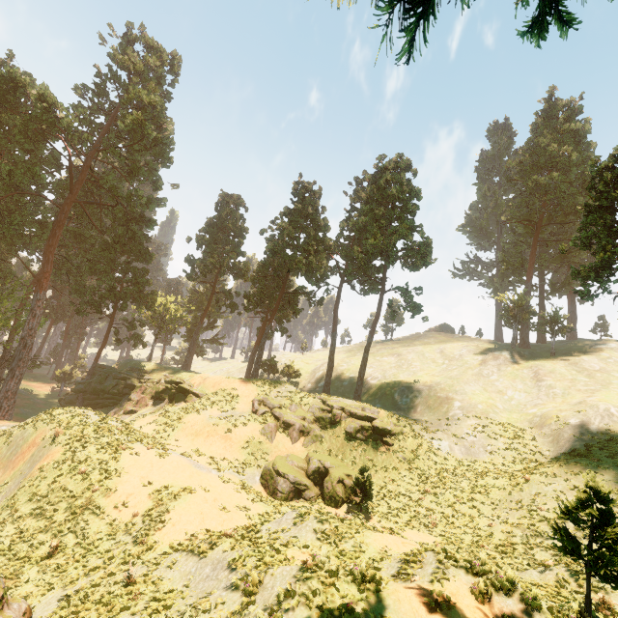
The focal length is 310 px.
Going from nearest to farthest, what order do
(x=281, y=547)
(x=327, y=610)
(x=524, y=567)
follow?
(x=327, y=610) → (x=281, y=547) → (x=524, y=567)

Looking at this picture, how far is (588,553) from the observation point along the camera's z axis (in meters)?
8.59

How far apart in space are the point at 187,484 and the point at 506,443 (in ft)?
91.7

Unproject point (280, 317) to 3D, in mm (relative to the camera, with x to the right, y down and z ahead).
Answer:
(-4627, 1333, 50188)

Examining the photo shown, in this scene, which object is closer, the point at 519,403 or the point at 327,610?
the point at 327,610

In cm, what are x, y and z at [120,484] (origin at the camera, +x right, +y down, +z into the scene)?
(-1184, 1099, 1938)

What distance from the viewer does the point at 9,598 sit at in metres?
8.43

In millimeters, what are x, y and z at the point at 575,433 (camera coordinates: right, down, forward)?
(23057, 10754, 26781)

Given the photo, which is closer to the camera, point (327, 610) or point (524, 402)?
point (327, 610)

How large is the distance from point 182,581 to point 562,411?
35016 mm

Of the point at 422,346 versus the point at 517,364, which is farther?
the point at 422,346

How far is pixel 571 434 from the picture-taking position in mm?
26797

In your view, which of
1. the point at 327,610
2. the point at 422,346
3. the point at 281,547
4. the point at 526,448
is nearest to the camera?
the point at 327,610

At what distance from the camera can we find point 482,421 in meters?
32.7

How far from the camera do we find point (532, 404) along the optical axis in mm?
34812

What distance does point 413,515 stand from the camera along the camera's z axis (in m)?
22.6

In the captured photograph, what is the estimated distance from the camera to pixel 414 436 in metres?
30.0

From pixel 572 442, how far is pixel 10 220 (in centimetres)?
5788

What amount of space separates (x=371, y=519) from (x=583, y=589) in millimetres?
12449

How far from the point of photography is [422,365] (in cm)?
5156

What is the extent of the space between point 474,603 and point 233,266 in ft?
147

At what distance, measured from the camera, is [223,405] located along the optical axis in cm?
3288

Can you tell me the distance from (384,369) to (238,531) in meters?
39.0
